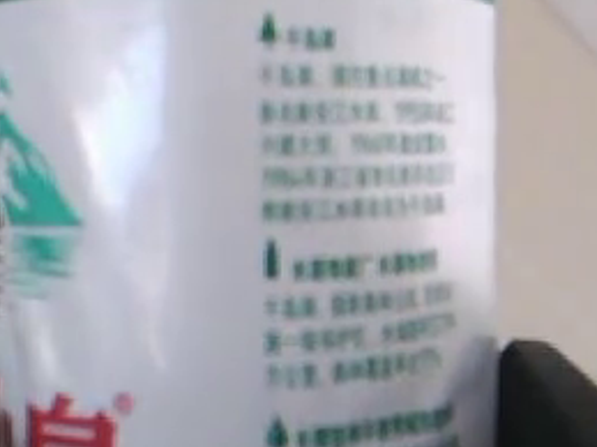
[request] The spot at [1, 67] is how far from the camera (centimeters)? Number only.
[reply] 9.4
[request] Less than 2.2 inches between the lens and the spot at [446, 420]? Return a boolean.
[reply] False
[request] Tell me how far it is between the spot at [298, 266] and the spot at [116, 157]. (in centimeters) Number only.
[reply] 1.7
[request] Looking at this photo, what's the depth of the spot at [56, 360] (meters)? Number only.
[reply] 0.094
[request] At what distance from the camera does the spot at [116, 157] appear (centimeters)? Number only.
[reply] 9.0
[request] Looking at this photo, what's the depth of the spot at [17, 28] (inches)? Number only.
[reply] 3.7
